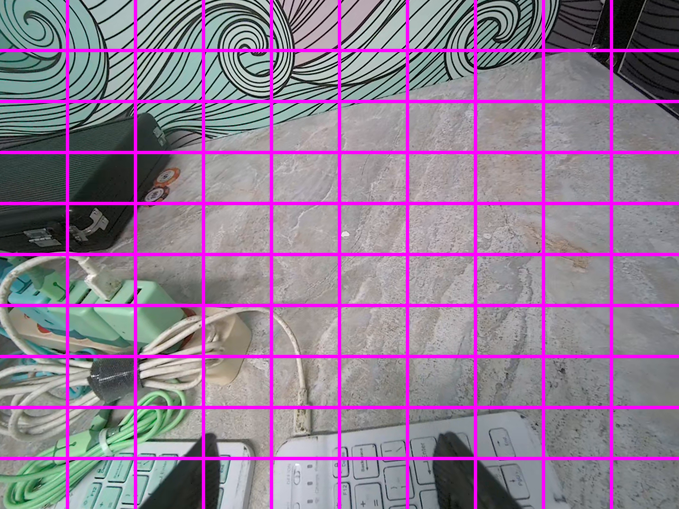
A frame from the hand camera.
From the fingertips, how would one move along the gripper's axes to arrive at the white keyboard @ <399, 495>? right by 4.2 cm, then down by 9.3 cm, then forward by 4.3 cm
